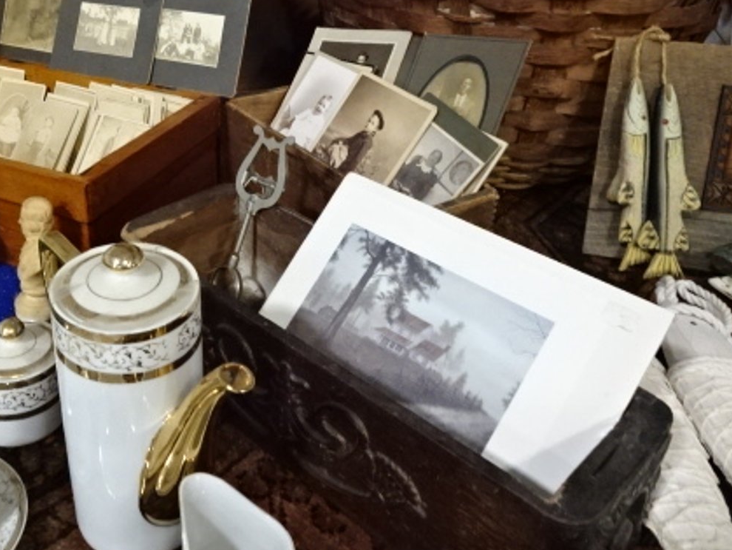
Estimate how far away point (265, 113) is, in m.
0.822
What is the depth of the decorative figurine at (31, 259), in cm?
72.9
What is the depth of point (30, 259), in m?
0.710
